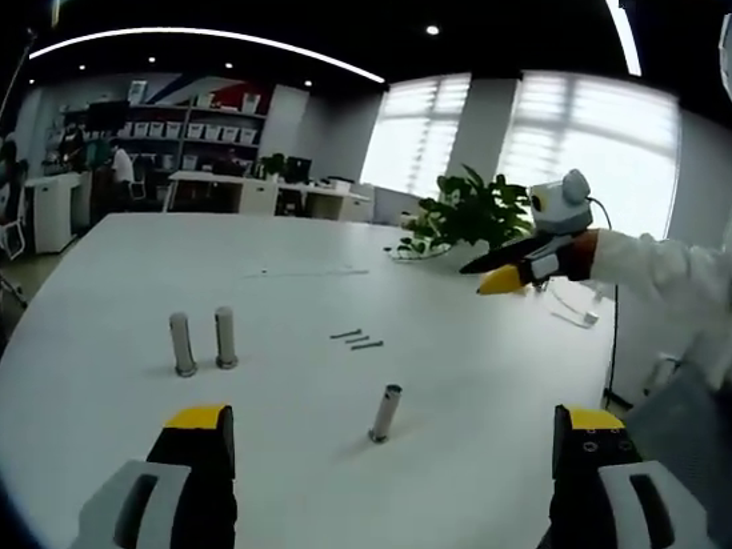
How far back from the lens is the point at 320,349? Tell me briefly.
34.8 cm, roughly.
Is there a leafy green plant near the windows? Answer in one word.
Yes
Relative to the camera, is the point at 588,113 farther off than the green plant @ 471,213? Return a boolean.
True
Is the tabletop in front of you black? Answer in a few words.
No, it's white
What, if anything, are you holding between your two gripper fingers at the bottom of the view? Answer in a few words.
nothing
